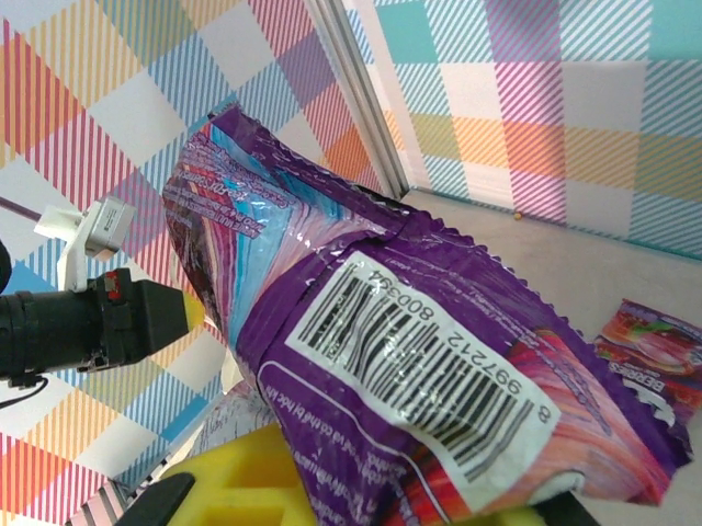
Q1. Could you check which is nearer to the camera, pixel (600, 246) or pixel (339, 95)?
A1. pixel (600, 246)

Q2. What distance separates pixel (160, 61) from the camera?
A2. approx. 538 millimetres

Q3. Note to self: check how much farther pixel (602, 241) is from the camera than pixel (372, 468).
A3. approx. 563 millimetres

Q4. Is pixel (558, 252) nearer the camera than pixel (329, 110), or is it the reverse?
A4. pixel (558, 252)

